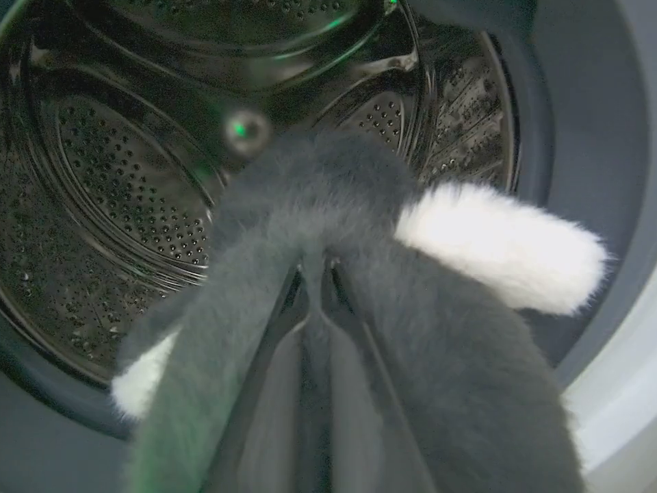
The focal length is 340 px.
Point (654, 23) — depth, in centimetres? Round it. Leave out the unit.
9

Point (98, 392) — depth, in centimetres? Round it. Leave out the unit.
20

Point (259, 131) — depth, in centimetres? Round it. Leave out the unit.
42

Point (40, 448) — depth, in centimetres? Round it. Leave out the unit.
15

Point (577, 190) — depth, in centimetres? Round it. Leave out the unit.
16

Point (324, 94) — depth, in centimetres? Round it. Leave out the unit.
41

